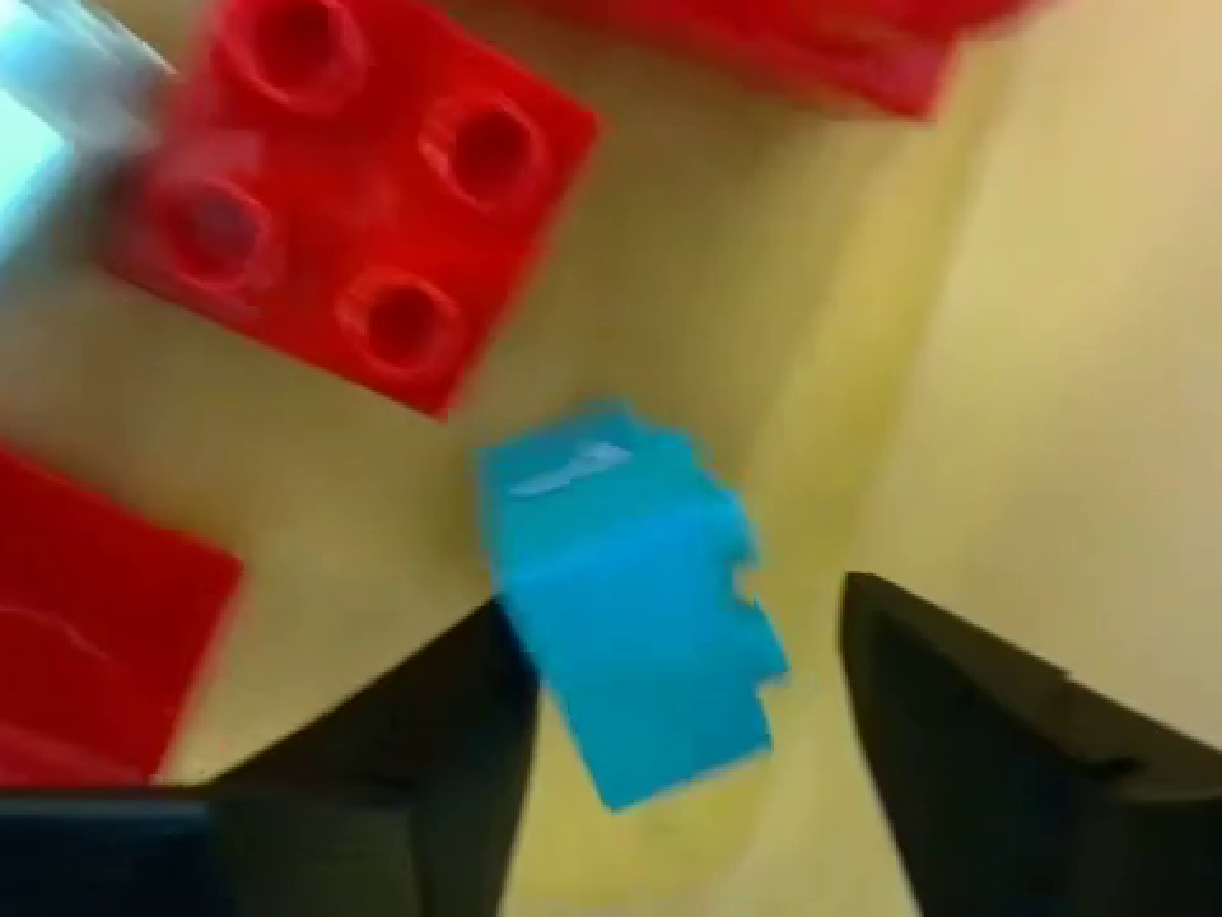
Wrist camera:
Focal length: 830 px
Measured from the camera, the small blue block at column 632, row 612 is 80 mm away.
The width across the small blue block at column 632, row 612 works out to 24 mm.
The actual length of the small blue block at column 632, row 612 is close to 44 mm.
